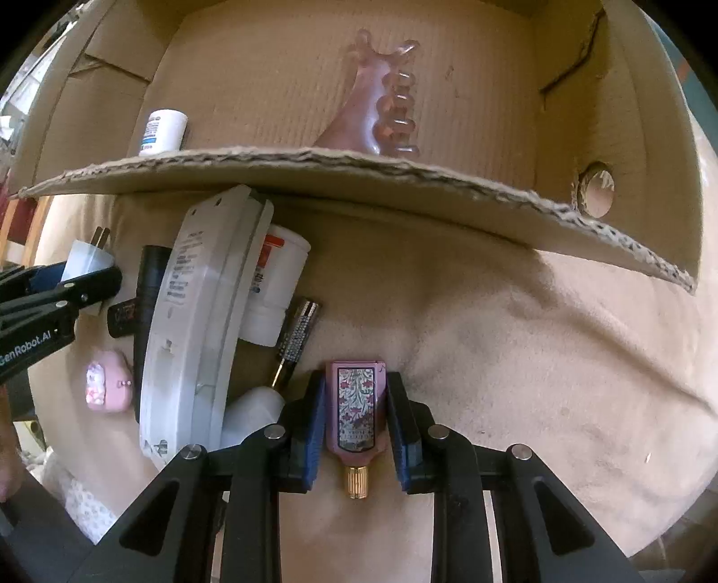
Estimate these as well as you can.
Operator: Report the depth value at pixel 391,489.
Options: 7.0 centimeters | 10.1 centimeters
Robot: 10.1 centimeters
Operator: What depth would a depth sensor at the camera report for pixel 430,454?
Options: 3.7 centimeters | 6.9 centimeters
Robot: 6.9 centimeters
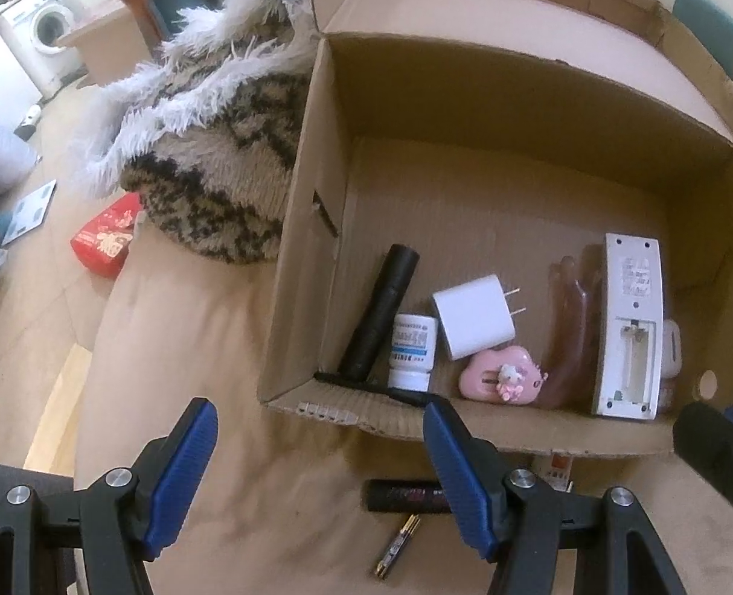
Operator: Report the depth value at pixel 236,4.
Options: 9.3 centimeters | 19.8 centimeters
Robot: 19.8 centimeters
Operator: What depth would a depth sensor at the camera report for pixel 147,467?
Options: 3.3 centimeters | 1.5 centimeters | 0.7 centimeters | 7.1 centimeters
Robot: 7.1 centimeters
